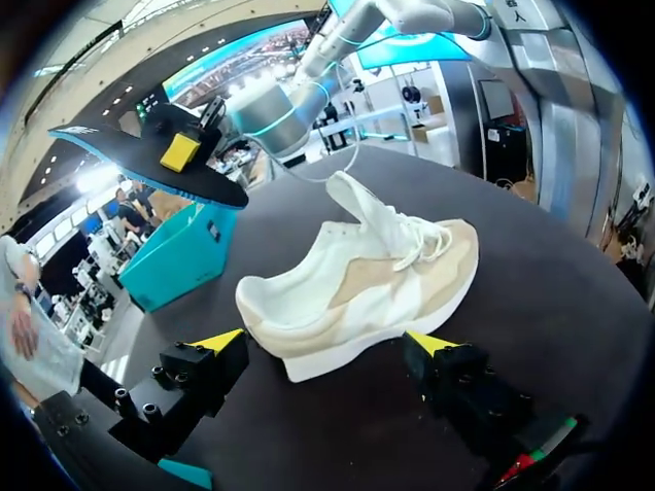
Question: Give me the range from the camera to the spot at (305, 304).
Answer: The picture puts the spot at (305, 304) at a depth of 20.0 cm.

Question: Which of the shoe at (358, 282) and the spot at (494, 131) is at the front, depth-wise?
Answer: Comparing the shoe at (358, 282) and the spot at (494, 131), the smaller distance from the camera belongs to the shoe at (358, 282).

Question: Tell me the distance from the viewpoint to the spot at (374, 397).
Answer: Seen from the camera, the spot at (374, 397) lies at a depth of 17.1 cm.

